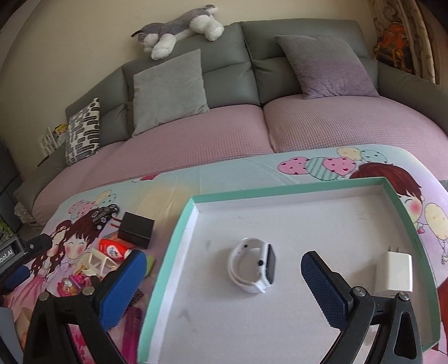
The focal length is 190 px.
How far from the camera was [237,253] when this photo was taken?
0.622 feet

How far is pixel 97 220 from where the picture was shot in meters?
0.31

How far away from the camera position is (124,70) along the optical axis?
3.138ft

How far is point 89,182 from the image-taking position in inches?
23.15

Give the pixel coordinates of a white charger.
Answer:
[395, 270]

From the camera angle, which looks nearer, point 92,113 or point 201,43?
point 201,43

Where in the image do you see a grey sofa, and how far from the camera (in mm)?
(279, 60), 760 mm

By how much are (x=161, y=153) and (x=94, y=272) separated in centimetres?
41.2

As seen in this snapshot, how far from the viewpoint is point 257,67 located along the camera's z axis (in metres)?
0.82

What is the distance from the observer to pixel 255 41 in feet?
2.59

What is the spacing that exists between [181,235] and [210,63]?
36.78 inches

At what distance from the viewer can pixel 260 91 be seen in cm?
84.7

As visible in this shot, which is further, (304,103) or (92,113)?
(92,113)

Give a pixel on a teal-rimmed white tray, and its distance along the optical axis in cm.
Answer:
(170,250), 20.4 cm

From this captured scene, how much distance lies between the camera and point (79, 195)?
1.616 ft

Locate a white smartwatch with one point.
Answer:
[253, 268]

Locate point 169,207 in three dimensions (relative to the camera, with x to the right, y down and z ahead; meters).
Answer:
(-0.095, 0.043, 0.311)

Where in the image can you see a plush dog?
[183, 27]

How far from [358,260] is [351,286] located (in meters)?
0.03

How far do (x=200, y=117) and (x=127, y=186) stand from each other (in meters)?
0.45

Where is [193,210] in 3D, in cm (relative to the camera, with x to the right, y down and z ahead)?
(-4.5, 4.0, 26.6)

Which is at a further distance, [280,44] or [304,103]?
[280,44]
